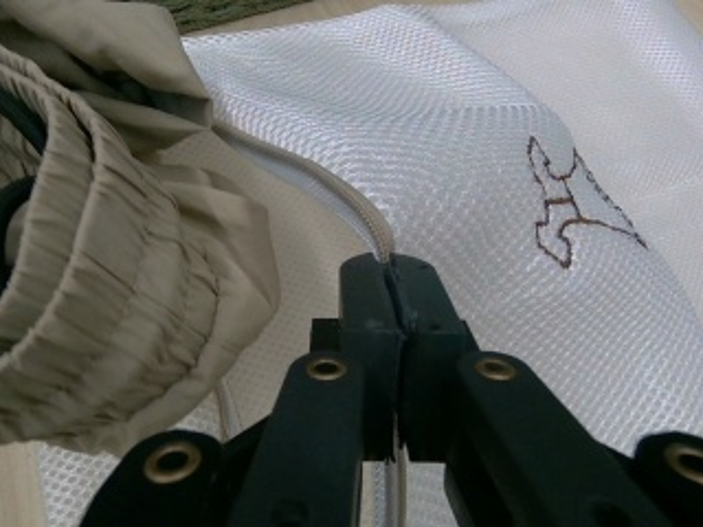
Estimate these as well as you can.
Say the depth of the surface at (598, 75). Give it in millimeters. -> 324
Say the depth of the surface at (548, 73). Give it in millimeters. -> 322
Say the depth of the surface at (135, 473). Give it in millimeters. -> 55
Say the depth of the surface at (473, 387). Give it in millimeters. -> 69
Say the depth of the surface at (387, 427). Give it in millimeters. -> 82
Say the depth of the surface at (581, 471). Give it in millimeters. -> 54
